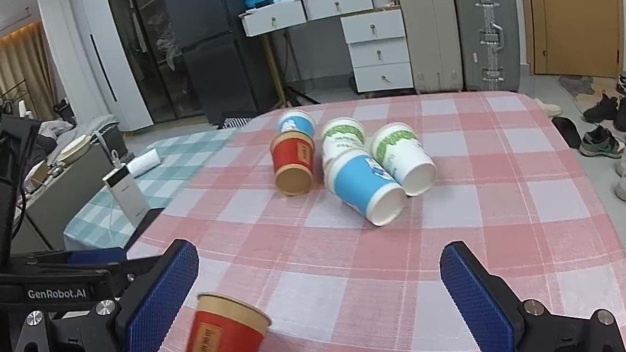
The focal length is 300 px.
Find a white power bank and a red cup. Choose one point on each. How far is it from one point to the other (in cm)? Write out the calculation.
White power bank: at (118, 180), depth ≈ 60.9 cm
Red cup: at (290, 148), depth ≈ 45.3 cm
Difference in the image plane ≈ 45.0 cm
Depth difference = 60.9 - 45.3 = 15.6 cm
Distance = √(difference in the image plane² + depth difference²) = √(45.0² + 15.6²) = 47.6 cm
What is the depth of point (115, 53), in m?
2.59
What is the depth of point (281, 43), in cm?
241.7
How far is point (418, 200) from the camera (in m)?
0.37
